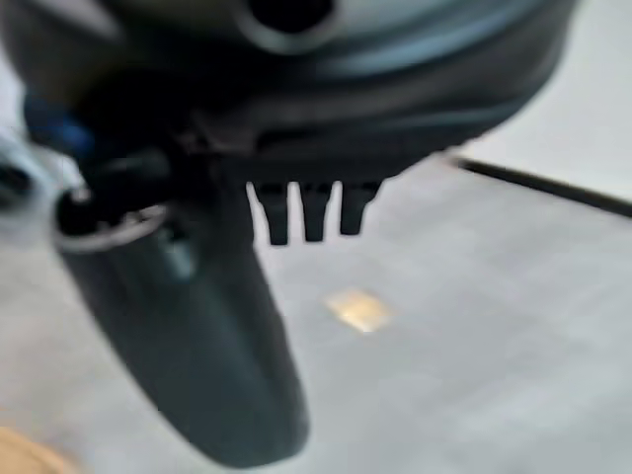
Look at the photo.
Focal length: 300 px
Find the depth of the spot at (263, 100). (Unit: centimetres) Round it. 5
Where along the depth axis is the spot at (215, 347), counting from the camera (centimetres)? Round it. 7
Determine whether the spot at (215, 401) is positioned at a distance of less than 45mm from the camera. Nope.
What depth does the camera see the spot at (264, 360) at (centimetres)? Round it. 8
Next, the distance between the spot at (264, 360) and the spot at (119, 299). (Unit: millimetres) 36
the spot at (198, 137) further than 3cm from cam Yep.
